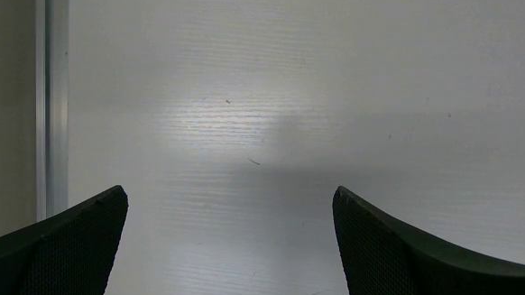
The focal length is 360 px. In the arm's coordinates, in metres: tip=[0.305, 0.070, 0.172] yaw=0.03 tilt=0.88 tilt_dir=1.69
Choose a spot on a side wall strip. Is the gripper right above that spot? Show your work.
Side wall strip: at (52, 67)
Where the gripper would land: (256, 168)
Gap right in the picture ≈ -0.188 m
Gap up in the picture ≈ 0.092 m
Picture right, in the arm's axes = (cos(yaw), sin(yaw)) = (cos(0.03), sin(0.03)) = (1.000, 0.030)
Picture up, in the arm's axes = (-sin(yaw), cos(yaw)) = (-0.030, 1.000)
Move = gap right × picture right + gap up × picture up = -0.188 × (1.000, 0.030) + 0.092 × (-0.030, 1.000) = (-0.191, 0.086) m
Goal = tip + move = (0.305, 0.070) + (-0.191, 0.086) = (0.114, 0.156) m
Length of the move = √((-0.191)² + 0.086²) = 0.209 m
Lined up (within 0.02 m)? 0.209 ≥ 0.02, so no
